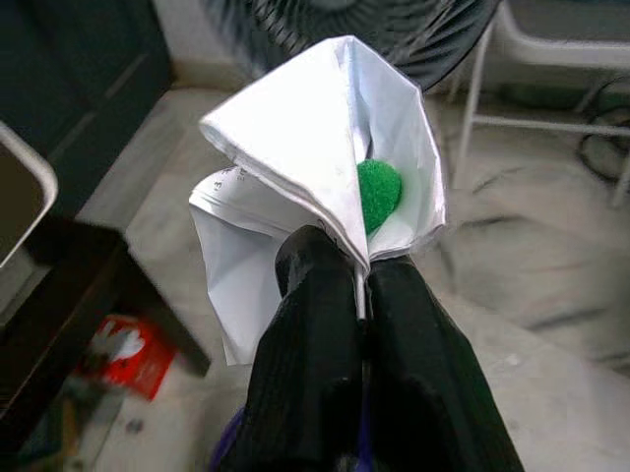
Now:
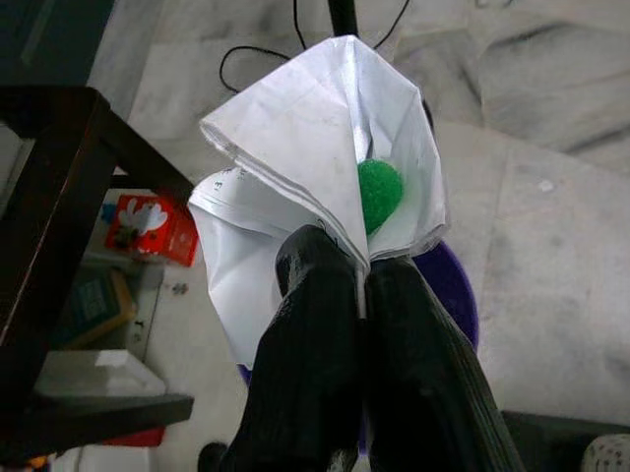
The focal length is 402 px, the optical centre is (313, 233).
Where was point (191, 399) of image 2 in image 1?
out of view
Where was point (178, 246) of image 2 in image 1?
[146, 377]
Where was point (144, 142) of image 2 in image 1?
[148, 277]
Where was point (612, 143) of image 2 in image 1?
[568, 326]
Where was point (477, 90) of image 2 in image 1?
[451, 261]
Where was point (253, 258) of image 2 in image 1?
moved
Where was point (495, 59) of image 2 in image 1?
[466, 236]
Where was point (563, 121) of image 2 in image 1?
[525, 300]
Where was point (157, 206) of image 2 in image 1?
[136, 332]
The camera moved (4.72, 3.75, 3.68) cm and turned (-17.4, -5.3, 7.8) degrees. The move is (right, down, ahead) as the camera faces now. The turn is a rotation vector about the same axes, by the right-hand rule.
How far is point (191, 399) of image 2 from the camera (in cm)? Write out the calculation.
Match in image 1: out of view, so can't triangulate
Estimated depth ~ 72.7 cm
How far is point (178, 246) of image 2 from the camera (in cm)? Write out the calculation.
Match in image 1: (146, 377)
Lens distortion: small
Corrected for the turn = (146, 377) rotated by (17.4, 5.3, -7.8) degrees = (208, 264)
Shift in x = 208 - 178 = 30 px
Pixels from centre = 208 - 313 = -105 px
Depth = (focal length * move right - pixels from centre * move ahead) / shift = (402 * 4.72 - (-105) * 3.68) / 30 = (1897.44 - (-386.4)) / 30 = 2283.84 / 30 = 76.1 cm
